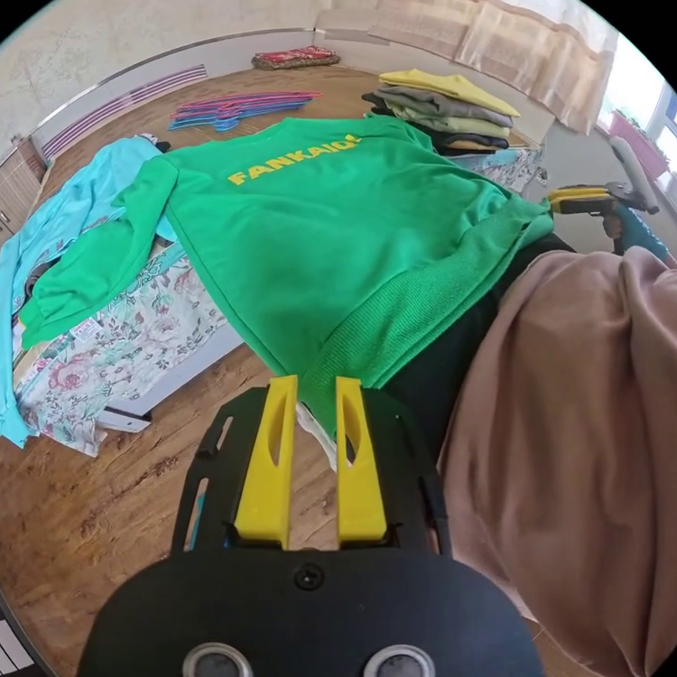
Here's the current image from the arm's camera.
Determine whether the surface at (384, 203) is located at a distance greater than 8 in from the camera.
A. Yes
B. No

A

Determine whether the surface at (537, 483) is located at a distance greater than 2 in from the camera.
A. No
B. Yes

B

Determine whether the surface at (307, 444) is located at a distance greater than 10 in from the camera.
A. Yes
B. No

A

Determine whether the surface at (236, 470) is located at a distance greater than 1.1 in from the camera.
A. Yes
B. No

A

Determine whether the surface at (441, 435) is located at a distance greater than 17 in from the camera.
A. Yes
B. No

B

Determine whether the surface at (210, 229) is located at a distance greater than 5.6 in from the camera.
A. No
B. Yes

B

